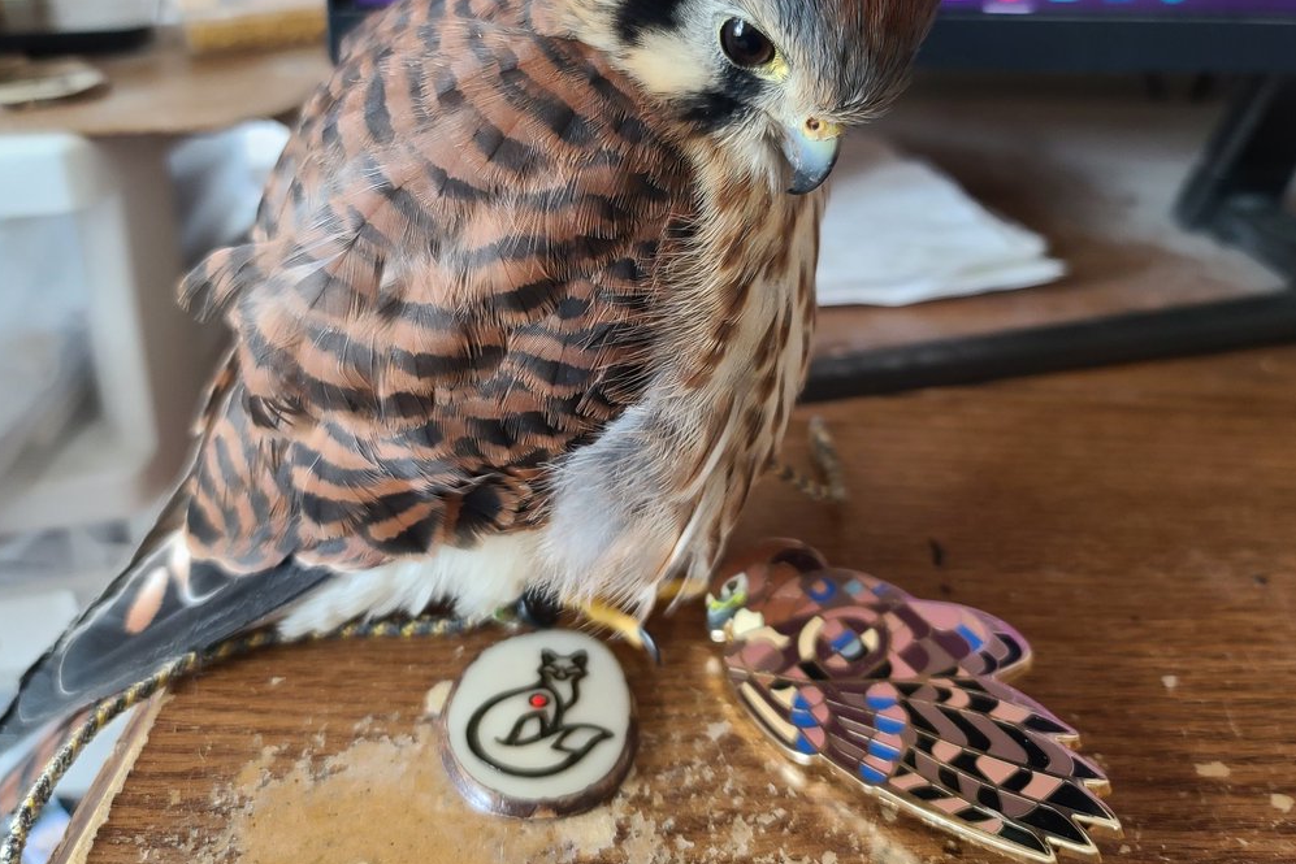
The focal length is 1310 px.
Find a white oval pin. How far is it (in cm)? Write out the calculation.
Pixel: (540, 726)
Edges: (453, 777), (624, 676)
Span in pixels = sqrt((624 - 453)^2 + (777 - 676)^2) = 199 px
Real span: about 3.1 cm
Depth = focal length * real span / span in pixels = 1310 * 3.1 / 199 = 20.4 cm
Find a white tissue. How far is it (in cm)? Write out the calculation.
Pixel: (915, 235)
Edges: (824, 213), (1062, 272)
Span in pixels = sqrt((1062 - 824)^2 + (272 - 213)^2) = 245 px
Real span: about 6.5 cm
Depth = focal length * real span / span in pixels = 1310 * 6.5 / 245 = 34.8 cm
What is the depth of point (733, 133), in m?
0.195
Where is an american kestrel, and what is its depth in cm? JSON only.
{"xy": [541, 256], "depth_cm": 19.2}
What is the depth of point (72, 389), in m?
0.303
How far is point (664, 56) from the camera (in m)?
0.192
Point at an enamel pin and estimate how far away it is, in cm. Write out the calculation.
Pixel: (906, 700)
Edges: (725, 582), (1118, 829)
Span in pixels = sqrt((1118 - 725)^2 + (829 - 582)^2) = 464 px
Real span: about 7.3 cm
Depth = focal length * real span / span in pixels = 1310 * 7.3 / 464 = 20.6 cm
